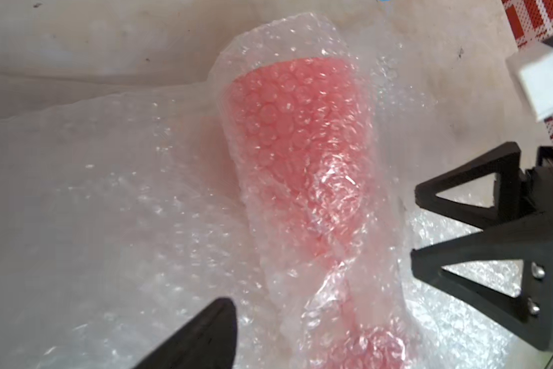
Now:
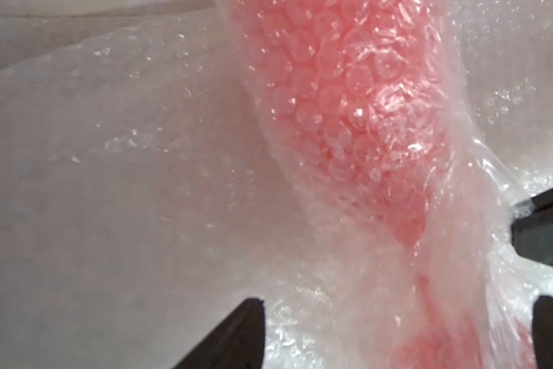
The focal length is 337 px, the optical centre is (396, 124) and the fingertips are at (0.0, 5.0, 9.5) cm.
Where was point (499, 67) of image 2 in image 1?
[392, 148]
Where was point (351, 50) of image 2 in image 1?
[315, 131]
